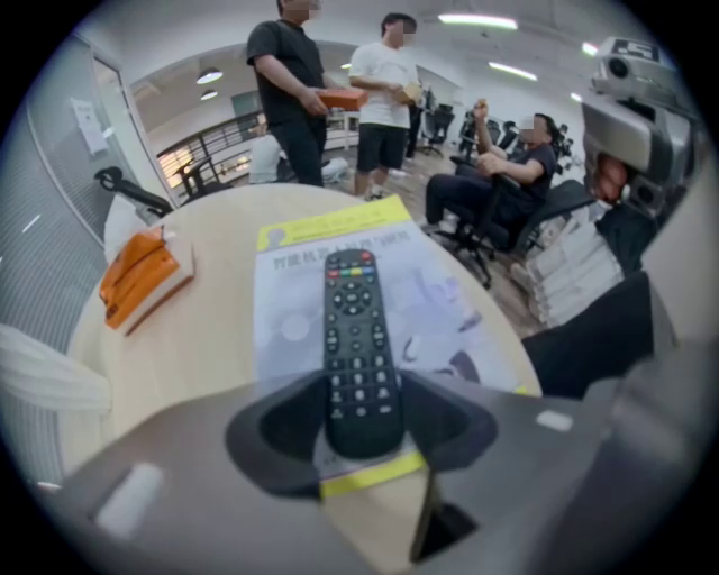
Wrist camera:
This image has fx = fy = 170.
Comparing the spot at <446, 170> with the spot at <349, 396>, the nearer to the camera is the spot at <349, 396>.
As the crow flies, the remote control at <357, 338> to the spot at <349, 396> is 3.5 centimetres.
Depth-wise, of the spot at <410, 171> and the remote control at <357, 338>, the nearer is the remote control at <357, 338>.
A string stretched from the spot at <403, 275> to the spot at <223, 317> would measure 18.2 centimetres.
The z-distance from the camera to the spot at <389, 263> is 16.2 centimetres.
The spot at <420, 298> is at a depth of 14.1 centimetres.
